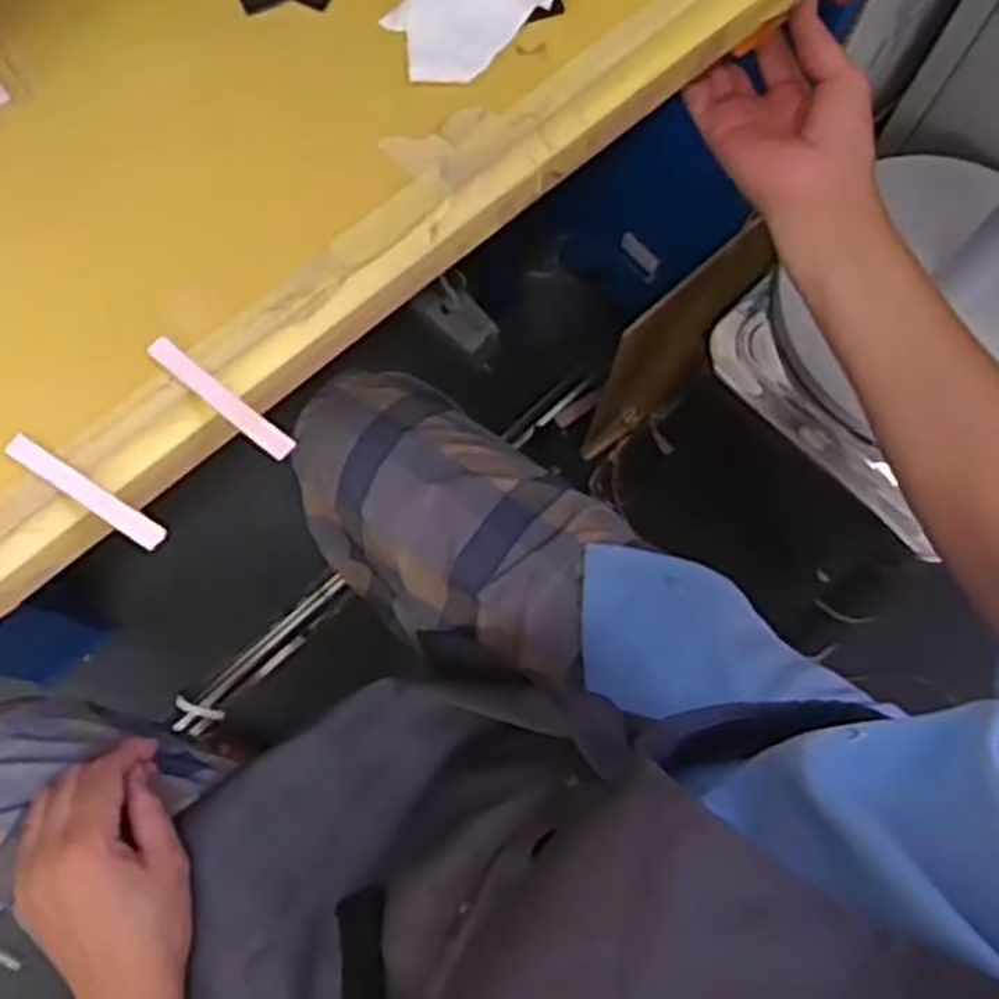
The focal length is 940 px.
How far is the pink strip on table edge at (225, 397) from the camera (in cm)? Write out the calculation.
Opposite edges: (152, 344), (289, 454)
Actual size ≈ 7.5 cm
Size in pixels = sqrt((289 - 152)^2 + (454 - 344)^2) = 176 px
Distance from the camera = focal length * actual size / size in pixels = 940 * 7.5 / 176 = 40.1 cm
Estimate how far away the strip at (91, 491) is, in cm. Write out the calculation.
Opposite edges: (10, 442), (161, 543)
Actual size ≈ 7.6 cm
Size in pixels = sqrt((161 - 10)^2 + (543 - 442)^2) = 182 px
Distance from the camera = focal length * actual size / size in pixels = 940 * 7.6 / 182 = 39.3 cm
